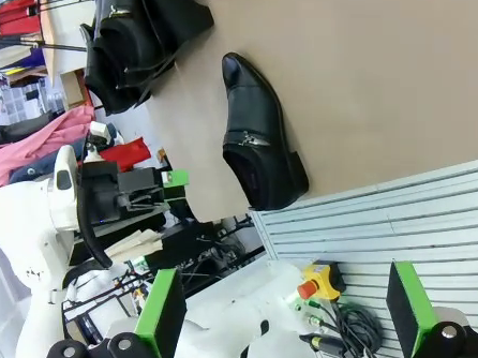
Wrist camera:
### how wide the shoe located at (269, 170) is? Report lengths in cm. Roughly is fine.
10

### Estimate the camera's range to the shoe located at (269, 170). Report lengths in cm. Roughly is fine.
59

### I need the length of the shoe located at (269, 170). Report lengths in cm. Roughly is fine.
27

